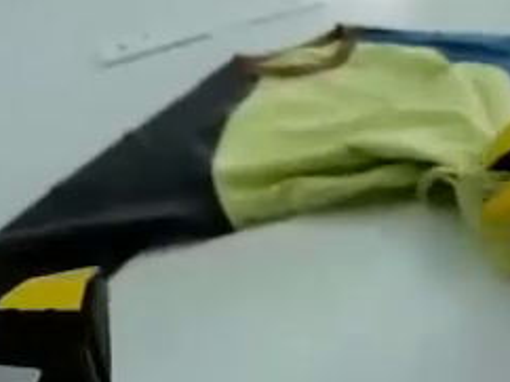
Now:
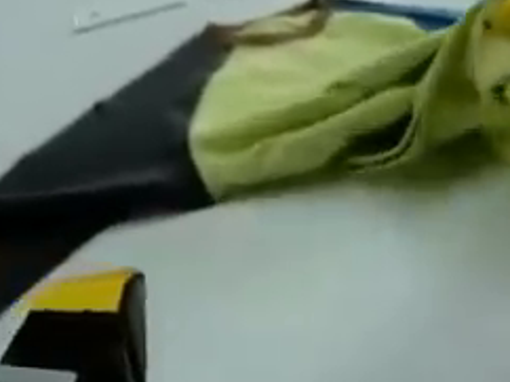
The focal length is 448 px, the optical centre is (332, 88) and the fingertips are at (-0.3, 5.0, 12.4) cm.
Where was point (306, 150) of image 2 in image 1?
[332, 181]
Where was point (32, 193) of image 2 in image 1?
[60, 224]
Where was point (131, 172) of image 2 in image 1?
[157, 201]
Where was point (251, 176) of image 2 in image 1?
[279, 205]
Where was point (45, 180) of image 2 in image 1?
[73, 210]
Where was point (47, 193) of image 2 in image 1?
[75, 223]
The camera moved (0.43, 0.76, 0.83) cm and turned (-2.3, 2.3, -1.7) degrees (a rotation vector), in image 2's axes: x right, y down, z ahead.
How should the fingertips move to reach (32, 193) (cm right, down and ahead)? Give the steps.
In image 1: (60, 224)
Lens distortion: too large to triangulate
Depth by eye: about 22.2 cm
Right of the camera: about -18.2 cm
Down from the camera: about 6.4 cm
Offset = (right, down, depth) - fingertips = (-18.2, 6.4, 22.2) - (-0.3, 5.0, 12.4) = (-17.9, 1.4, 9.8) cm
Between the fingers? no
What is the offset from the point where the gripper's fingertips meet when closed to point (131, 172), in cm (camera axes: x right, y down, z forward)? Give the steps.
In image 1: (157, 201)
Lens distortion: too large to triangulate
Depth by eye: about 25.5 cm
Right of the camera: about -12.5 cm
Down from the camera: about 5.2 cm
Offset = (right, down, depth) - fingertips = (-12.5, 5.2, 25.5) - (-0.3, 5.0, 12.4) = (-12.2, 0.2, 13.1) cm
Between the fingers? no
